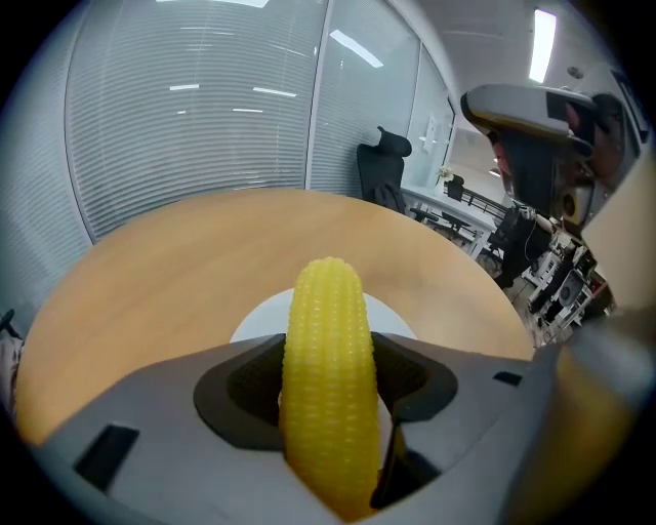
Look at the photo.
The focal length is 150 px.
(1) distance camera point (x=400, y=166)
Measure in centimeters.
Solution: approximately 108 cm
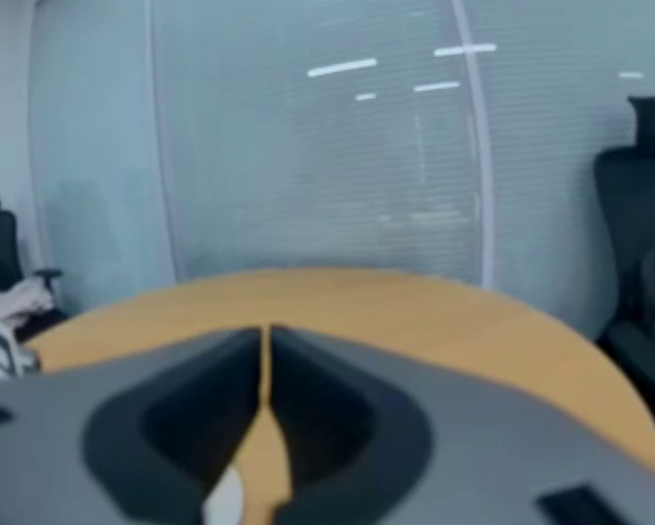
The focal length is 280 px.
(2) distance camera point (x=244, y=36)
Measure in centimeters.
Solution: approximately 71 cm
